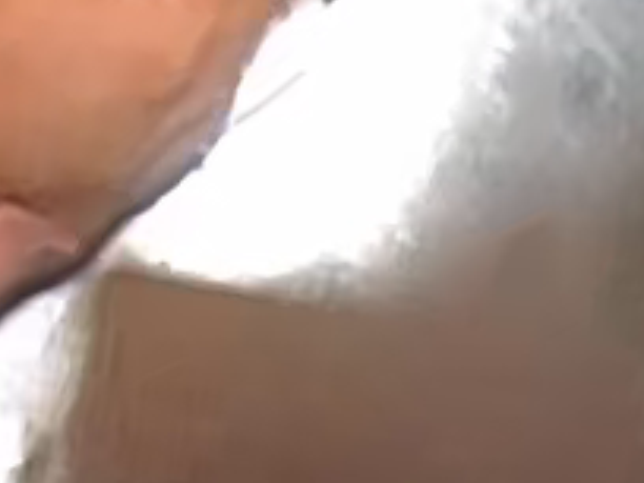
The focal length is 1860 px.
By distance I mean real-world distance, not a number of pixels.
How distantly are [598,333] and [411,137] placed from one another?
0.06m

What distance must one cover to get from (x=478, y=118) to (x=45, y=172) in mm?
105

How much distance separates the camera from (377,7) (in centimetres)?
41.5

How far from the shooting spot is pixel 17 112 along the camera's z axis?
34.3cm

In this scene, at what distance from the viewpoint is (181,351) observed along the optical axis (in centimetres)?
40.0

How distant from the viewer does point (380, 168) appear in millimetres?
406

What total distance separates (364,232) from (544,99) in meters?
0.05

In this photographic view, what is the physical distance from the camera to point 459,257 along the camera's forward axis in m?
0.40

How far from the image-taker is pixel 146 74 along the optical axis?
0.35 meters

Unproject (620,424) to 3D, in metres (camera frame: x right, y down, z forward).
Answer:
(0.063, 0.039, 0.402)

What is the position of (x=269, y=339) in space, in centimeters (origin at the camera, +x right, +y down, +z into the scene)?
(-1.1, 2.1, 40.1)

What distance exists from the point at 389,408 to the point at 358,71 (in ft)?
0.24

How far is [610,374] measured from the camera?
403mm

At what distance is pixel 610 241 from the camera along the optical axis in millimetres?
406

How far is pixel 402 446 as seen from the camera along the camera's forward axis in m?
0.40

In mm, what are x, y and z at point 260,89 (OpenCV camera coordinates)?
(-14, -34, 415)
